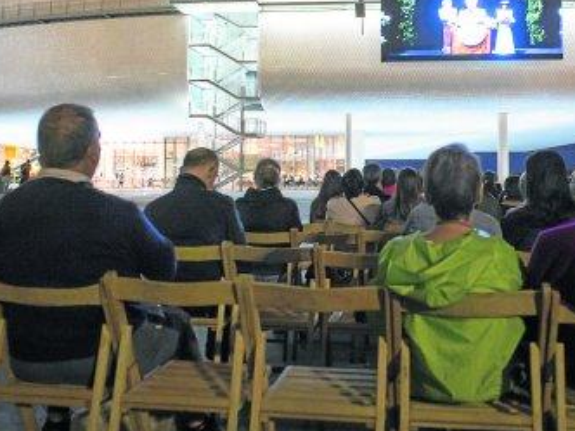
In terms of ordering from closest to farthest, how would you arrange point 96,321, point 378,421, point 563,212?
point 378,421 → point 96,321 → point 563,212

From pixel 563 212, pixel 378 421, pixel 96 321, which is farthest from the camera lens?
pixel 563 212

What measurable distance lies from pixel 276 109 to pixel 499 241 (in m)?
26.4

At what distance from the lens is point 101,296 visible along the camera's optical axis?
263 cm

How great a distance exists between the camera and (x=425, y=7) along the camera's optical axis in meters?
23.0

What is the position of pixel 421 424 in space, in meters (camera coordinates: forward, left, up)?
(2.40, -0.47, -0.74)

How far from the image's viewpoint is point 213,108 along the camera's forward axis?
1068 inches

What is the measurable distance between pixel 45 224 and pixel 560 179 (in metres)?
2.82

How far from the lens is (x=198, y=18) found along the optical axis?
26690 millimetres

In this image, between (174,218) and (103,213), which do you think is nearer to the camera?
(103,213)

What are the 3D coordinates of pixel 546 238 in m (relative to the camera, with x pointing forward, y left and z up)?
(2.47, -0.96, -0.08)

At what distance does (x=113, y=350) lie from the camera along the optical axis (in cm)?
283

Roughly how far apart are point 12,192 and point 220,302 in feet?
3.84

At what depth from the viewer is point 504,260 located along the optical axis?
8.09 ft

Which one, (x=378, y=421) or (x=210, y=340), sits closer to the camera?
(x=378, y=421)

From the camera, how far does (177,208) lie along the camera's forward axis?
4591mm

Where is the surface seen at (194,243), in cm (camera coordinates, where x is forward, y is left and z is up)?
(456, 59, -18)

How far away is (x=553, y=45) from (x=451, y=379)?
22.5 metres

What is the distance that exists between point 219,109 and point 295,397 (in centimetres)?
2530

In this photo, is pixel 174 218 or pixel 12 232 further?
pixel 174 218

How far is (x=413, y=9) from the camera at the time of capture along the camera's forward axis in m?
23.2

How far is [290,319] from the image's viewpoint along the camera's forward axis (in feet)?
13.7

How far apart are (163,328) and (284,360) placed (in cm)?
202
